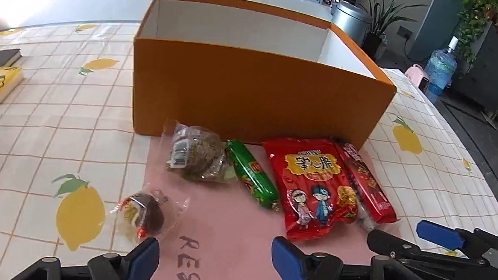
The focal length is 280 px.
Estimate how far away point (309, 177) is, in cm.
26.3
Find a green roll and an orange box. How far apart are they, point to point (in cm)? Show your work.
Green roll: pixel (250, 173), depth ≈ 26.4 cm
Orange box: pixel (250, 71), depth ≈ 24.1 cm
Offset across the image ≈ 9.2 cm
Depth offset = 26.4 - 24.1 = 2.3 cm
Straight-line distance = √(offset across the image² + depth offset²) = √(9.2² + 2.3²) = 9.5 cm
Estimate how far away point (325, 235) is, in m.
0.240
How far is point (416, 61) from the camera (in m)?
1.917
